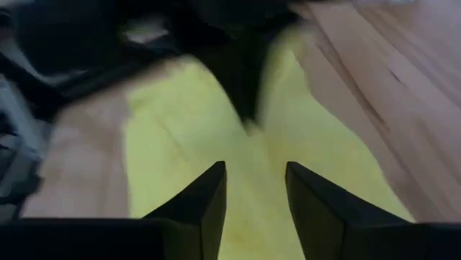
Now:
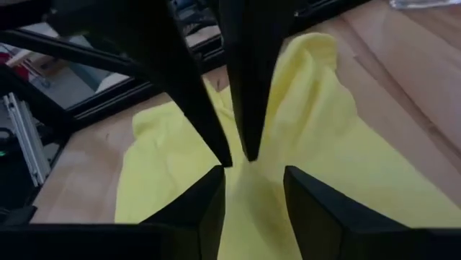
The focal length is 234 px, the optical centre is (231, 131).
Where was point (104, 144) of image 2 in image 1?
[99, 120]
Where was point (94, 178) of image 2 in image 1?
[95, 150]
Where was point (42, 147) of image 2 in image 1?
[37, 124]
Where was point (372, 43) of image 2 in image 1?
[330, 33]
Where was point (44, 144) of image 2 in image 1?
[37, 122]
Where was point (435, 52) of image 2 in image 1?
[373, 44]
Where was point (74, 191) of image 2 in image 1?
[77, 162]
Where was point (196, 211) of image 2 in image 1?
on the gripper
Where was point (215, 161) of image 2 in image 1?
[206, 130]
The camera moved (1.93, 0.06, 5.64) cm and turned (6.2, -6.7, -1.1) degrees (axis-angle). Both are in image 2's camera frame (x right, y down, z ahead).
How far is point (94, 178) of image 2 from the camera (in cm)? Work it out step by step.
In image 1: (95, 150)
Lens distortion: small
Corrected for the turn = (95, 150) rotated by (-6.2, 6.7, 1.1) degrees = (127, 172)
Parallax in x = 127 - 94 = 33 px
Pixels from centre = 127 - 231 = -104 px
Depth = (focal length * move right - pixels from centre * move ahead) / parallax = (234 * 1.93 - (-104) * 5.64) / 33 = (451.62 - (-586.56)) / 33 = 1038.18 / 33 = 31.5 cm
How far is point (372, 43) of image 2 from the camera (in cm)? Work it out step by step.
In image 1: (330, 33)
Lens distortion: small
Corrected for the turn = (330, 33) rotated by (-6.2, 6.7, 1.1) degrees = (361, 59)
Parallax in y = 59 - 43 = 16 px
Pixels from centre = 59 - 131 = -72 px
Depth = (focal length * move down - pixels from centre * move ahead) / parallax = (234 * 0.06 - (-72) * 5.64) / 16 = (14.04 - (-406.08)) / 16 = 420.12 / 16 = 26.3 cm
